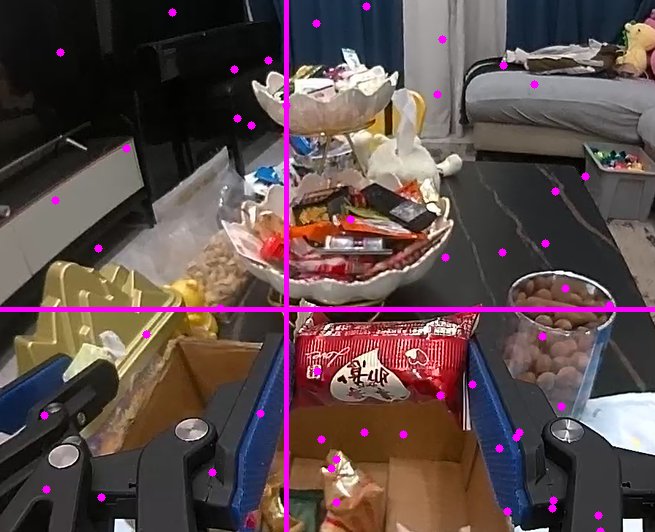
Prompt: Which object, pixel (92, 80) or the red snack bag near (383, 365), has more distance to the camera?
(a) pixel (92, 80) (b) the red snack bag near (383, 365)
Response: (a)

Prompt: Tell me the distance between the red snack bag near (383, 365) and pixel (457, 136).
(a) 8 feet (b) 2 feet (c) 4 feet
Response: (a)

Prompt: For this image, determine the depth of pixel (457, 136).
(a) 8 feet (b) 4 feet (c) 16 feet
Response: (a)

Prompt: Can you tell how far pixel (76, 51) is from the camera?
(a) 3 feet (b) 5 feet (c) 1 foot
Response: (b)

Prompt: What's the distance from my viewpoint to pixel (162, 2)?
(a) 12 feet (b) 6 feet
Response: (b)

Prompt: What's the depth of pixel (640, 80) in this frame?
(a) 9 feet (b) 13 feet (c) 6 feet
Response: (c)

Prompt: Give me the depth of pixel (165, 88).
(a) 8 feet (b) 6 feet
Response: (b)

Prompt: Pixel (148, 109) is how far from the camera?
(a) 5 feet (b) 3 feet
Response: (a)

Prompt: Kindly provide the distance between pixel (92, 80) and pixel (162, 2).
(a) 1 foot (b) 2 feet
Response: (b)

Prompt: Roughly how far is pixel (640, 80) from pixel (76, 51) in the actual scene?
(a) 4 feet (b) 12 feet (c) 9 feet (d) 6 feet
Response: (c)

